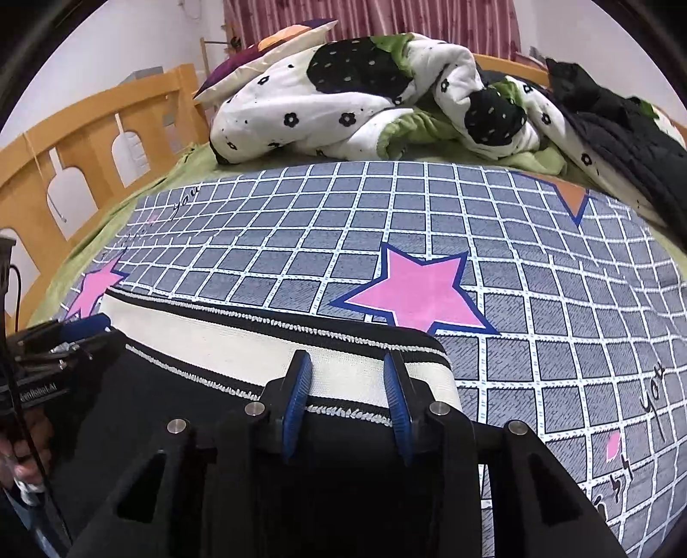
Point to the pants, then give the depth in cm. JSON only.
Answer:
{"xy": [150, 412], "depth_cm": 11.1}

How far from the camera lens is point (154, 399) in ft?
0.383

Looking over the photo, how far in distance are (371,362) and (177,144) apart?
1030 mm

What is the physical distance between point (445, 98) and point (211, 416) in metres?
0.477

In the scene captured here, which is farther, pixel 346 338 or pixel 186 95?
pixel 186 95

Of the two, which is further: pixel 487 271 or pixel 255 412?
pixel 487 271

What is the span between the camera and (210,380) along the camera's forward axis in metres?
0.125

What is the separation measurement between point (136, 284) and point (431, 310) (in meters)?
0.341

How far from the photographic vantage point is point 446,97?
0.309m

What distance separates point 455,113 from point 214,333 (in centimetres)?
44.5

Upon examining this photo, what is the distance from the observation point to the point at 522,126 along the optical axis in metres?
0.343

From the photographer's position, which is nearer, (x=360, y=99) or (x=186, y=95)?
(x=360, y=99)

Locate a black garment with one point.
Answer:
[618, 128]

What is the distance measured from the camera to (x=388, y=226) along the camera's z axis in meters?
0.266

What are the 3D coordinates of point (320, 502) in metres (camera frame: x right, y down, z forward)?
(-0.010, 0.076, 0.073)

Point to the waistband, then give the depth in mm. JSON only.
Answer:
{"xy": [206, 338], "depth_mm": 145}

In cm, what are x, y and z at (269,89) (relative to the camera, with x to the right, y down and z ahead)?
(-13.9, -35.9, 34.9)

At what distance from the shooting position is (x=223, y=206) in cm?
36.0

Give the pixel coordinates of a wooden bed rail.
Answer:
(86,142)

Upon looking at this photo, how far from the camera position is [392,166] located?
34.2 centimetres

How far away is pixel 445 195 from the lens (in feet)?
0.960
